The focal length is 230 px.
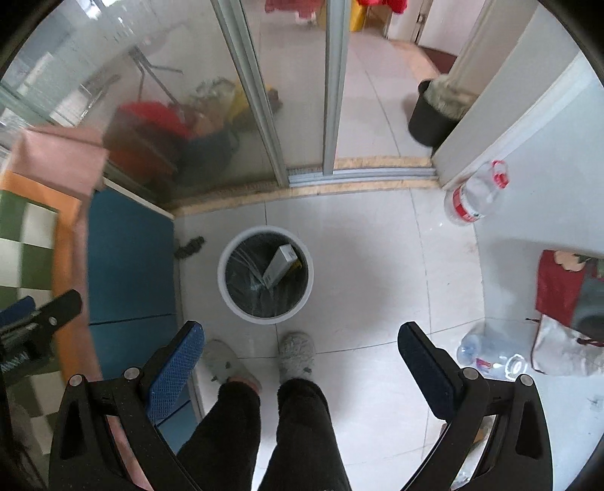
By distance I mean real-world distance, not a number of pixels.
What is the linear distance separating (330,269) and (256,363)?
1.462ft

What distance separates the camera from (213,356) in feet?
2.599

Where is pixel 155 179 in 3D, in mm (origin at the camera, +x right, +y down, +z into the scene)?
(-524, -280, 689)

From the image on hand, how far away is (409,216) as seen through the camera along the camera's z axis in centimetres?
84.0

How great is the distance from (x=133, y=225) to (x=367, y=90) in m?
1.197

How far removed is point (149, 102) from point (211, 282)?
665 mm

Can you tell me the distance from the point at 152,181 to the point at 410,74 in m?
1.488

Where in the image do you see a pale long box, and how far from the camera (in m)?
[278,265], 0.635 m

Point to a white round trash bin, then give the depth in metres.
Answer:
(227,298), 0.584 metres

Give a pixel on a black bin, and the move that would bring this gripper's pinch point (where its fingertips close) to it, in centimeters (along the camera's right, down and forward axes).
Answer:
(430, 117), offset (51.6, -59.0, 56.8)

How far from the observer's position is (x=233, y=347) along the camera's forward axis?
80.6 centimetres

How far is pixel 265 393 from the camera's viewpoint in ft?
2.543

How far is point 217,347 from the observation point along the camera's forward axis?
80.0 cm

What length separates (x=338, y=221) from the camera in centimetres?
85.4

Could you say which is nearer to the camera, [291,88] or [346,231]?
[291,88]

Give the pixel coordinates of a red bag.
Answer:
[559,287]

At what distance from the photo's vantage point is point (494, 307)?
70.1cm

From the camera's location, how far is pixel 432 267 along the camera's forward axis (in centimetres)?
80.7

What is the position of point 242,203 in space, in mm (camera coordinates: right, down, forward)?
(-231, -212, 886)

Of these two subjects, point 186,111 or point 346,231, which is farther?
point 346,231

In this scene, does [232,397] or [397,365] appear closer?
[232,397]
